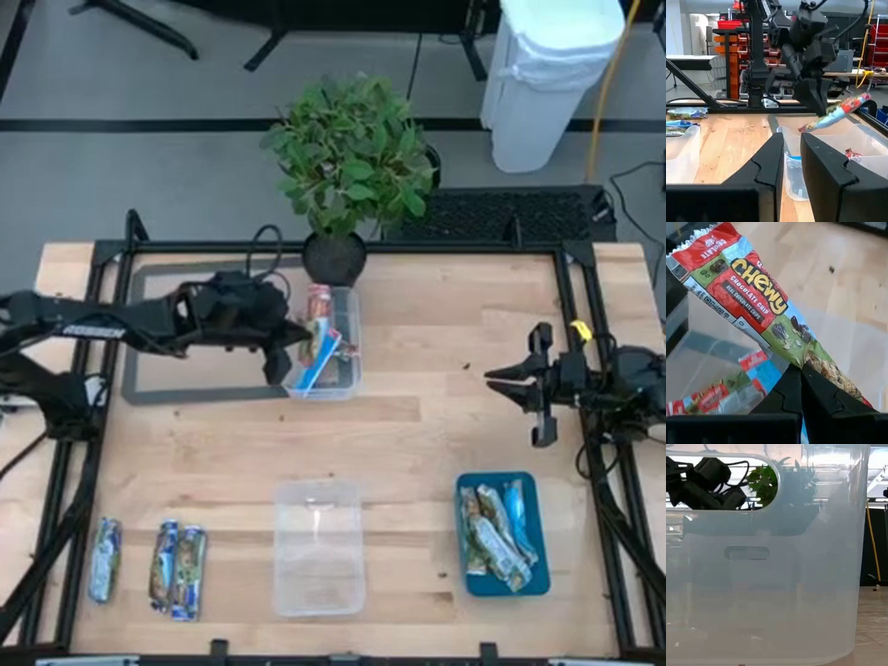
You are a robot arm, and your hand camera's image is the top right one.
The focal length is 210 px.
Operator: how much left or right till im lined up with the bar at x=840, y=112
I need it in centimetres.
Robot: right: 10.7 cm
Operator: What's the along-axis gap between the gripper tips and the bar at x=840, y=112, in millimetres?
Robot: about 242 mm
